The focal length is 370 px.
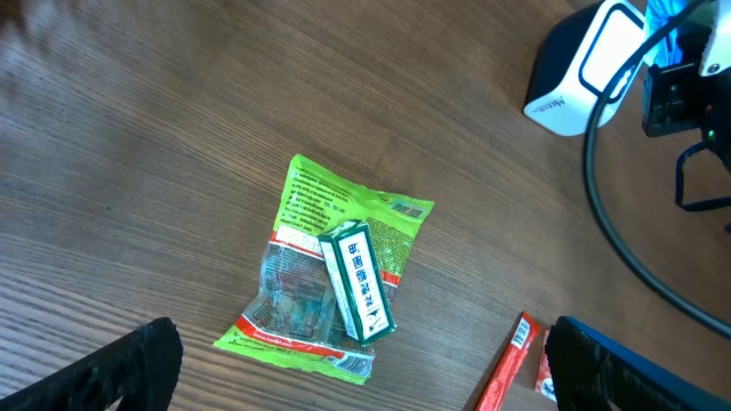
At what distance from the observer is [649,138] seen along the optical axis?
54.0cm

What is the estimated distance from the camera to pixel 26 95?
0.241 meters

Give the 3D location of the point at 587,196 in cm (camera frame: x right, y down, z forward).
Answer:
(28.9, -1.3, 47.9)

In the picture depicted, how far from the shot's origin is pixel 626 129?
1.691 feet

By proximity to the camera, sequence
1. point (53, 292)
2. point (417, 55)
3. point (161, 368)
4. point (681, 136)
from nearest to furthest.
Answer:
point (161, 368)
point (53, 292)
point (417, 55)
point (681, 136)

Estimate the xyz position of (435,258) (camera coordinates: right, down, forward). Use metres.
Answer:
(0.071, 0.053, 0.377)

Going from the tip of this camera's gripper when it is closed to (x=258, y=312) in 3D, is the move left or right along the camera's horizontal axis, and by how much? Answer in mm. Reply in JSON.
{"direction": "left", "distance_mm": 79}

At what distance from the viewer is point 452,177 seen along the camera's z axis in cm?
38.7

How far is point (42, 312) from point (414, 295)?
290mm

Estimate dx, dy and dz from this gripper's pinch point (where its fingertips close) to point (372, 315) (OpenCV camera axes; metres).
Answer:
(0.006, 0.053, 0.200)

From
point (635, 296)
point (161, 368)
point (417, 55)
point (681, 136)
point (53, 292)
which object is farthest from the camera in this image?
point (681, 136)

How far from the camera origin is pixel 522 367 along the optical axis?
1.408ft

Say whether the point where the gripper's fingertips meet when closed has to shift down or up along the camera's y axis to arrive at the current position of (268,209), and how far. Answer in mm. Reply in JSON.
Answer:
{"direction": "up", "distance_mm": 31}

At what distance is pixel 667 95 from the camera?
0.270 metres

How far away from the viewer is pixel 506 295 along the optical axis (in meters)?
0.418

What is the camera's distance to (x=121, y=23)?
26.3 cm

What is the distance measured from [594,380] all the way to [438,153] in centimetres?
31.7

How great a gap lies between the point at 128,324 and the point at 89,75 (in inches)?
6.98

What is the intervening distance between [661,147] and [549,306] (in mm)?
325

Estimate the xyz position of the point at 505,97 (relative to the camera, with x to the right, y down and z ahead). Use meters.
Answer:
(0.158, -0.124, 0.419)

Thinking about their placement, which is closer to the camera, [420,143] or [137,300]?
[137,300]

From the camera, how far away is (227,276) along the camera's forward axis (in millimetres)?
293

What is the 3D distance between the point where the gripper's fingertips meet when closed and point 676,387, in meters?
0.063

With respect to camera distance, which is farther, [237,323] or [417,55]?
[417,55]

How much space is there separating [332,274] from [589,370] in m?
0.226

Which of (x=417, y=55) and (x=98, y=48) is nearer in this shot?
(x=98, y=48)

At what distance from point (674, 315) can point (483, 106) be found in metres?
0.473
